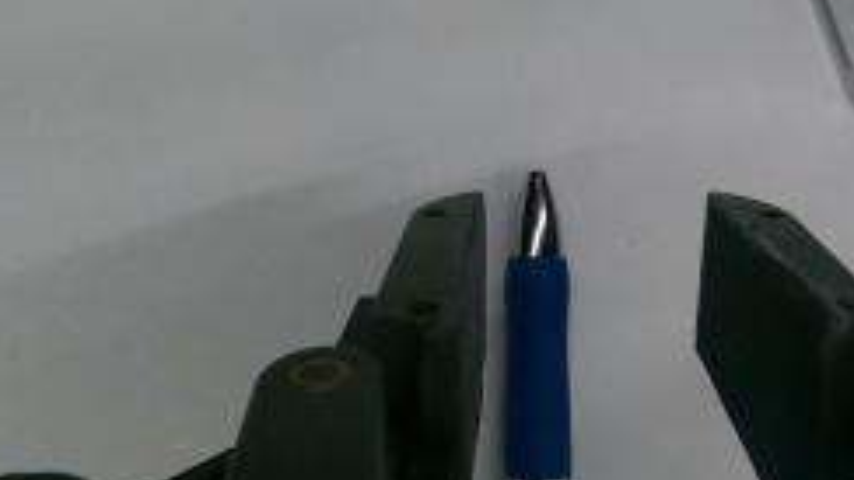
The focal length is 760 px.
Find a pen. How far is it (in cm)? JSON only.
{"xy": [540, 443], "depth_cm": 13.2}
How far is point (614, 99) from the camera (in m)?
0.156
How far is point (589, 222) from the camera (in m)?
0.150
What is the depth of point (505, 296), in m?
0.138
